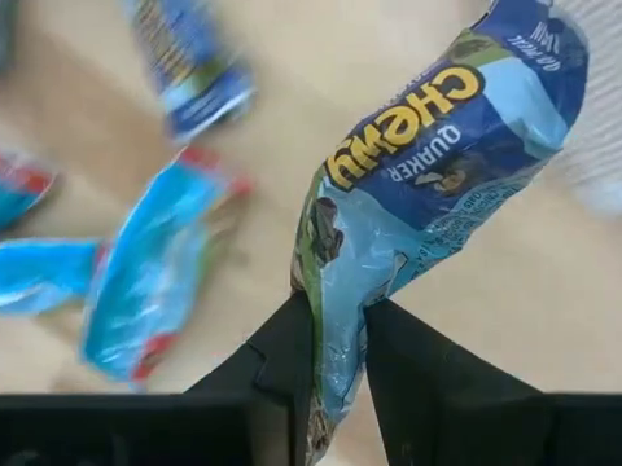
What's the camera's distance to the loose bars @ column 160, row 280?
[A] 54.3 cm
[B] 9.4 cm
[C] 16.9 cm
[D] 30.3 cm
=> [C] 16.9 cm
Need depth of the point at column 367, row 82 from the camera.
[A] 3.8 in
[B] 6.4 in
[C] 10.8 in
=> [B] 6.4 in
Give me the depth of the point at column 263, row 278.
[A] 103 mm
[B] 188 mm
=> [B] 188 mm
